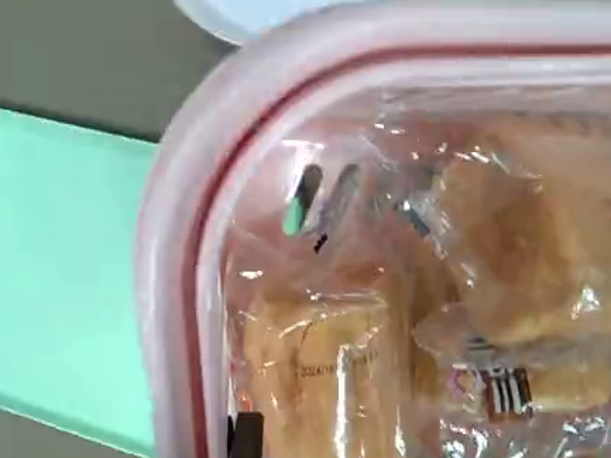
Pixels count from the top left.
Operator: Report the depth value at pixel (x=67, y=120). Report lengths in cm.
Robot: approximately 44.1 centimeters
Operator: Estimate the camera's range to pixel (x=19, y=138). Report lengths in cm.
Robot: approximately 44.8 centimeters
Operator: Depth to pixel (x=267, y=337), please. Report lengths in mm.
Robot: approximately 218 millimeters
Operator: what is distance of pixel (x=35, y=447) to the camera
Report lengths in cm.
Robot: approximately 48.4 centimeters
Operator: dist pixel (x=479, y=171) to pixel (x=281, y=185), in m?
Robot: approximately 0.084 meters
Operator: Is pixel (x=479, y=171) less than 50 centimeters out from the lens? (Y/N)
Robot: Y
